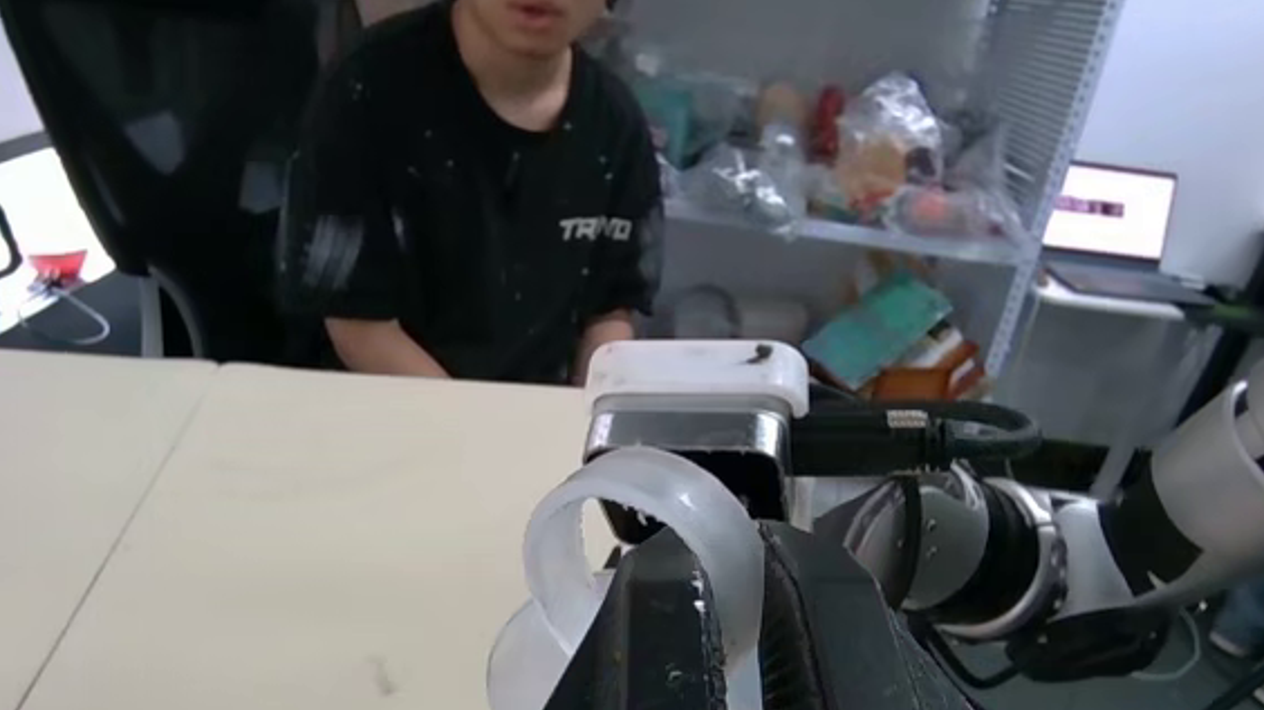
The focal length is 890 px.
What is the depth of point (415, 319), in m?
1.01
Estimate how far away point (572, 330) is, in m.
1.10
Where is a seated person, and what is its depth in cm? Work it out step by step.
Pixel: (485, 171)
Opposite edges: (292, 165), (657, 165)
Size in pixels = 657 - 292 = 365 px
Physical size ≈ 42.4 cm
Distance = focal length · physical size / size in pixels = 890 · 42.4 / 365 = 103.4 cm
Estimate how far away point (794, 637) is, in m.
0.08
